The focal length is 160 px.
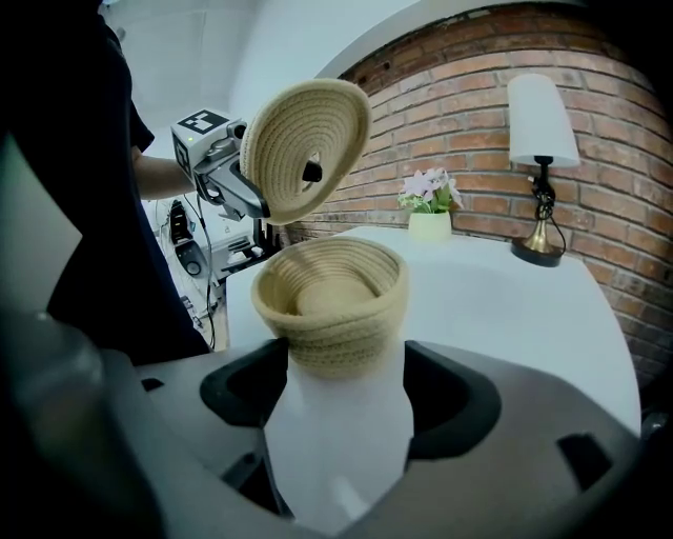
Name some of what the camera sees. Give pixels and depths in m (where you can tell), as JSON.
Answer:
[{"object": "lid", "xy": [306, 146], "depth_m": 0.157}, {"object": "box", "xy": [330, 299]}]

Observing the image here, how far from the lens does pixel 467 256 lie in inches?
11.92

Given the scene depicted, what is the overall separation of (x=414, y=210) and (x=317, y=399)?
47.8 cm

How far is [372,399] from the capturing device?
0.387 ft

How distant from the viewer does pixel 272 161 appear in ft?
0.484

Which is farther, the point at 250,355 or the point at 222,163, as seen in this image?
the point at 222,163

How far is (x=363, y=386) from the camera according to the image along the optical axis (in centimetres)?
13.1

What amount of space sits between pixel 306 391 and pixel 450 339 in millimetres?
169

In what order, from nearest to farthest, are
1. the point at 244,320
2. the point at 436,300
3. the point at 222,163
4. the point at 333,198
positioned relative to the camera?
1. the point at 222,163
2. the point at 436,300
3. the point at 244,320
4. the point at 333,198

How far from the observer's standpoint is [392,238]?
20.04 inches

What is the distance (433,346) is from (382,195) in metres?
0.648

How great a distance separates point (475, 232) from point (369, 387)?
1.679ft

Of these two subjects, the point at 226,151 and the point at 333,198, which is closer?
the point at 226,151

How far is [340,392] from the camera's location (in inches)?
5.12

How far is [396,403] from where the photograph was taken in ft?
0.358

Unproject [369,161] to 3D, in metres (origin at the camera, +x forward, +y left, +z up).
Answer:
(0.585, -0.124, 0.435)

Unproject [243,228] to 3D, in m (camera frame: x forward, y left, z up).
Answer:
(1.735, 1.172, 0.453)

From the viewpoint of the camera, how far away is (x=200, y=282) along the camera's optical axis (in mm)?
1311
